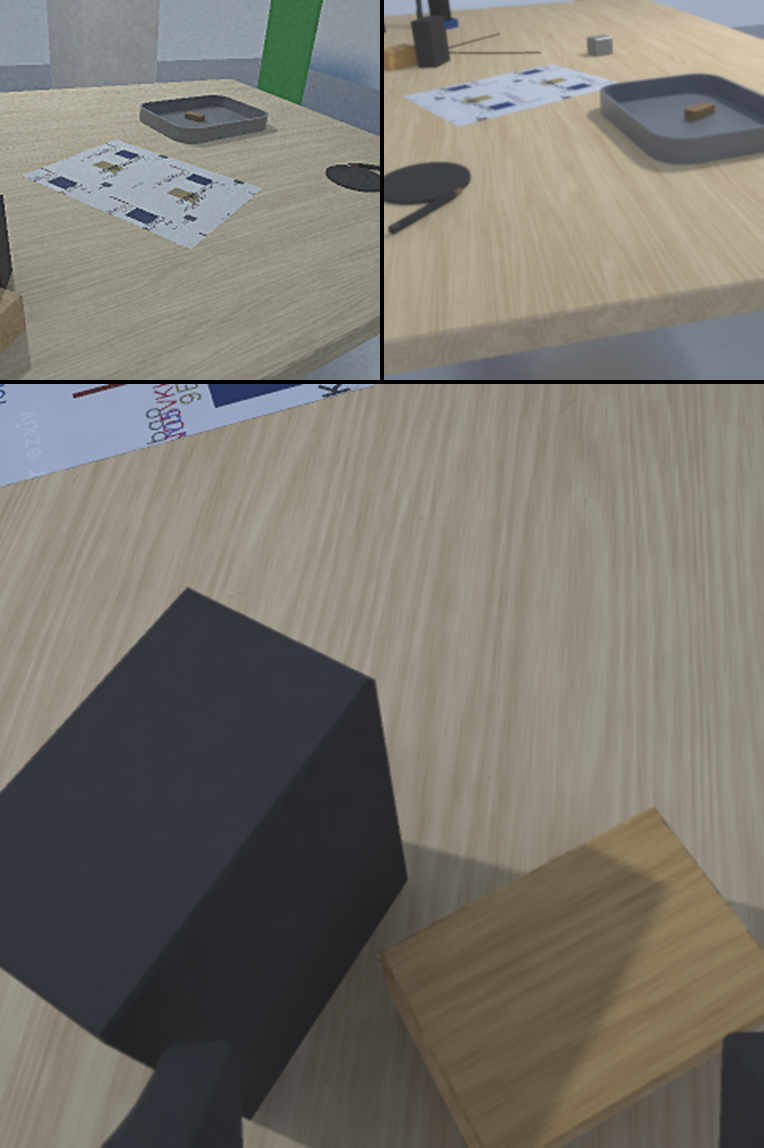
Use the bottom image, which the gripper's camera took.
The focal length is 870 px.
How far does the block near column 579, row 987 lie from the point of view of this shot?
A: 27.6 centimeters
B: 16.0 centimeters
B
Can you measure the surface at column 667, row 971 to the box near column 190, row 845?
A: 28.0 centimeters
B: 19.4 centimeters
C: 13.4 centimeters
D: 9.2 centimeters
D
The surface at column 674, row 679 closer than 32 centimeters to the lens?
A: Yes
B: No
A
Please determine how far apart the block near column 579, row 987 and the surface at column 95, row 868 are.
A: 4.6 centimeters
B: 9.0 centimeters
B
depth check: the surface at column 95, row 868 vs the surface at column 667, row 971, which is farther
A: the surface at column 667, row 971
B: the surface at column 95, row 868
A
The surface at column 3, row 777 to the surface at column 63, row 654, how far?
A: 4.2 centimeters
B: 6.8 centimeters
A
